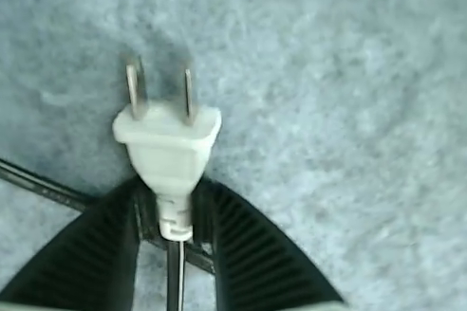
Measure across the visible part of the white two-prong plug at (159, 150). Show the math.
True span ~ 2.2 cm
Edge pixels: (115, 139), (207, 162)
Apparent span = sqrt((207 - 115)**2 + (162 - 139)**2) = 95 px
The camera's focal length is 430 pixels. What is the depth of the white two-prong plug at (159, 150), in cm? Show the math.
Depth = focal length * true span / apparent span = 430 * 2.2 / 95 = 10.0 cm
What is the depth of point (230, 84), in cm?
10.3
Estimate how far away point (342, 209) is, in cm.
11.8
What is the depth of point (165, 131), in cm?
9.6
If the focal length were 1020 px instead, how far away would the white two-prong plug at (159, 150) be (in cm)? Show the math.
Depth = focal length * true span / apparent span = 1020 * 2.2 / 95 = 23.6 cm
